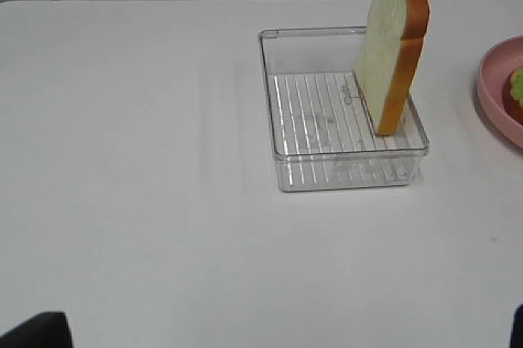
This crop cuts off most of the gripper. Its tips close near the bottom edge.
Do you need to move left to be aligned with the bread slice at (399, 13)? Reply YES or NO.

NO

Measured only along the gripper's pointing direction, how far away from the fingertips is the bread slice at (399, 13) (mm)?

382

